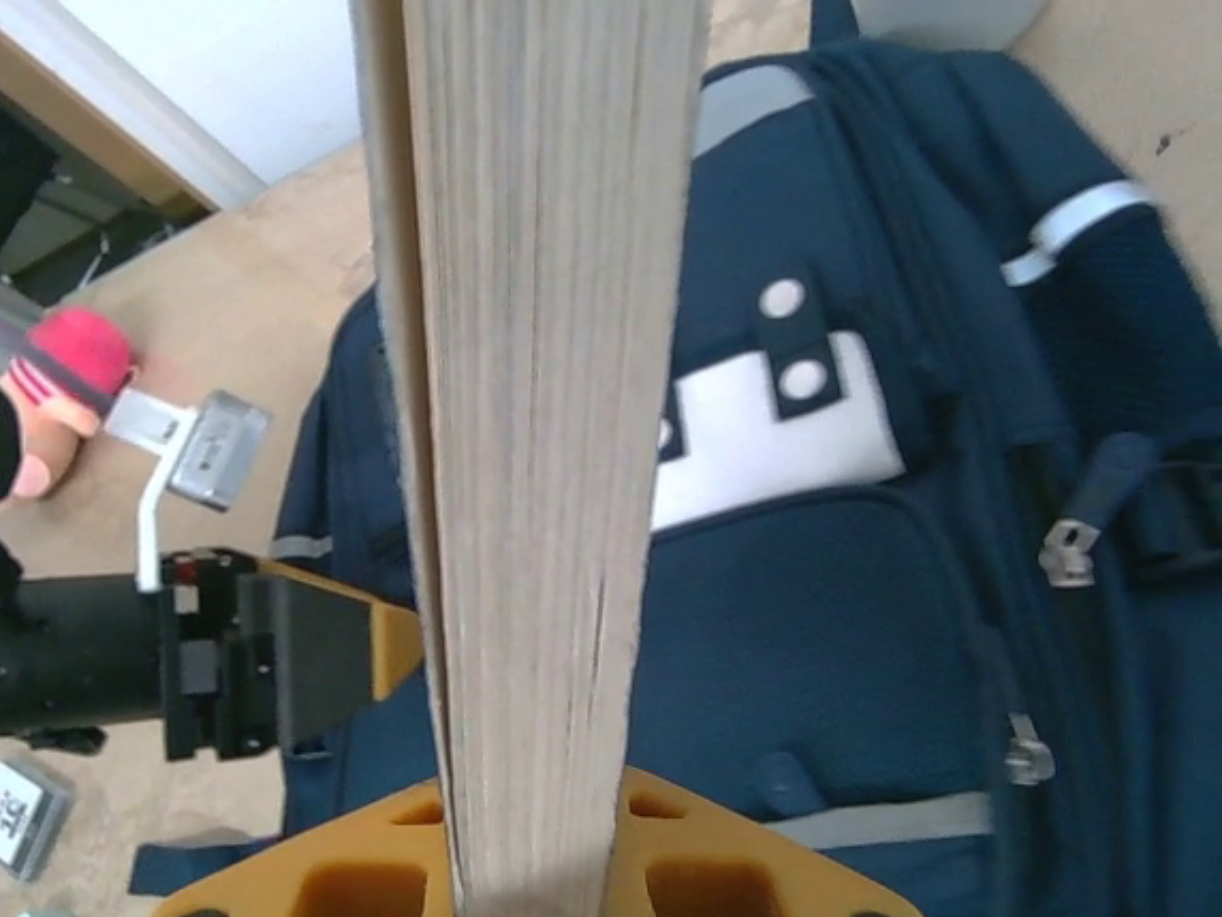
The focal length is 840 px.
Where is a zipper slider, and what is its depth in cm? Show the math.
Location: (1124, 460)
Endpoints: (1055, 587), (1136, 434)
Size in pixels = sqrt((1136 - 1055)**2 + (587 - 434)**2) = 173 px
Real size ~ 4.8 cm
Distance from the camera = focal length * real size / size in pixels = 840 * 4.8 / 173 = 23.3 cm
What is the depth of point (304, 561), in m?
0.380
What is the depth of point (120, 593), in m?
0.275
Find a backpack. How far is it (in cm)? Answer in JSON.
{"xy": [930, 653], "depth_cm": 22.5}
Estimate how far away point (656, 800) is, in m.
0.083
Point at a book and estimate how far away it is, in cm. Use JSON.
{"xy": [526, 122], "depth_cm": 4.3}
